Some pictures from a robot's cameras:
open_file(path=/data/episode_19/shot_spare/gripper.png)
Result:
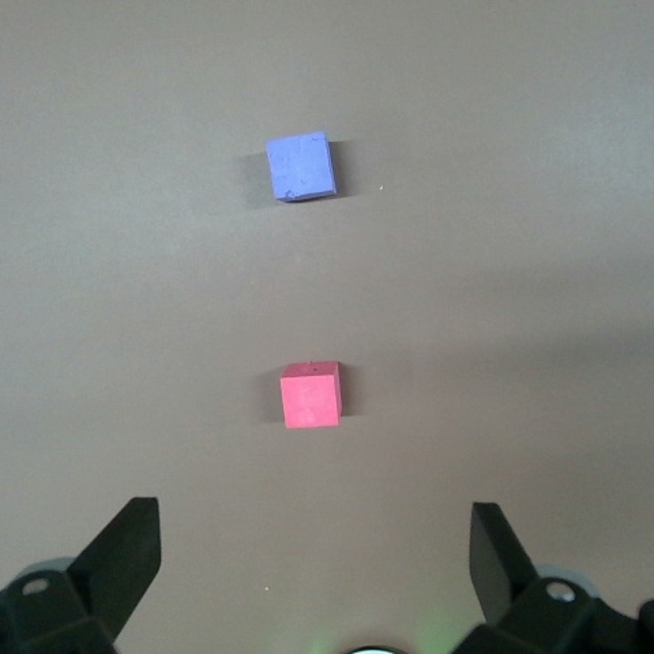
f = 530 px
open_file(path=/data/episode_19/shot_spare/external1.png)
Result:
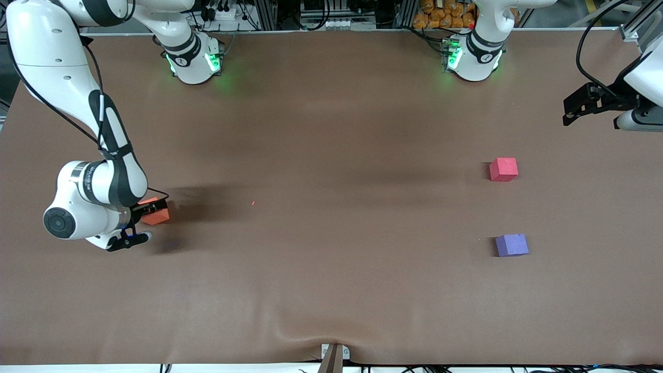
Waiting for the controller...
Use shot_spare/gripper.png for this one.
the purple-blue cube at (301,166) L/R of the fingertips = Left
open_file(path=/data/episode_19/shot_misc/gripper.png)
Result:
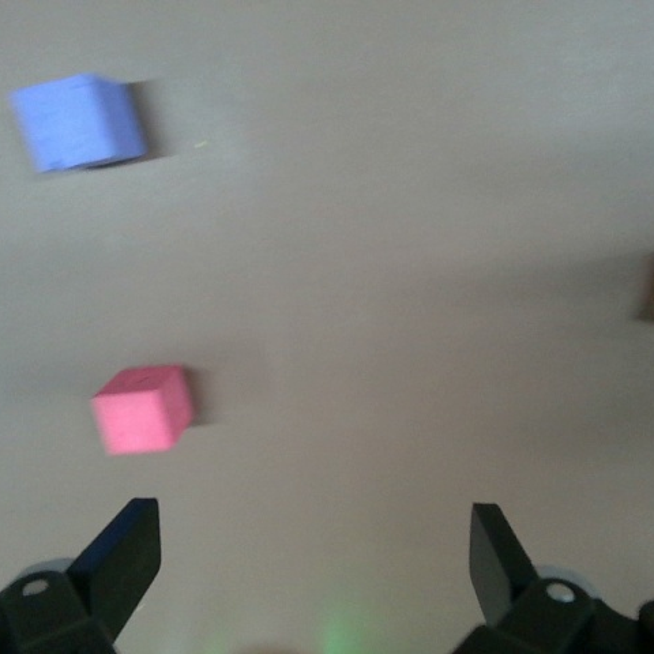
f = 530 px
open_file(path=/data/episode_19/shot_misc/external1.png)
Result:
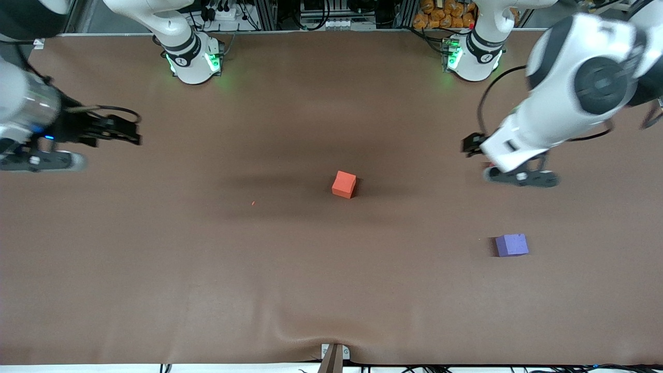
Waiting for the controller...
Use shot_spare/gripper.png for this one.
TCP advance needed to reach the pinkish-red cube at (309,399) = 42 cm
